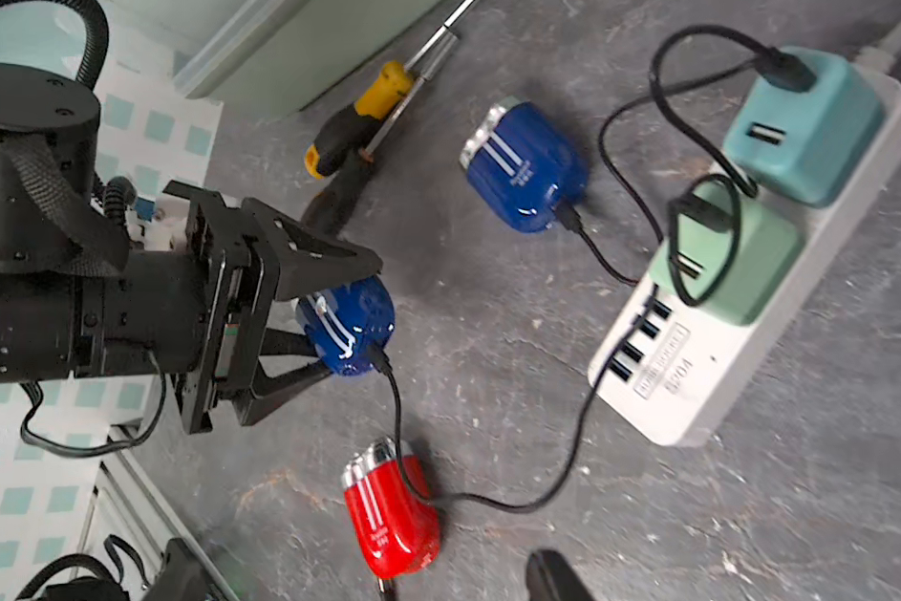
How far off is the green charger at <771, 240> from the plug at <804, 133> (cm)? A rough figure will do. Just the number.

4

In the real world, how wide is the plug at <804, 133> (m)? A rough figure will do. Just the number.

0.05

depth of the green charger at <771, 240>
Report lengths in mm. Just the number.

227

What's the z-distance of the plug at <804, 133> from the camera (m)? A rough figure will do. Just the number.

0.21

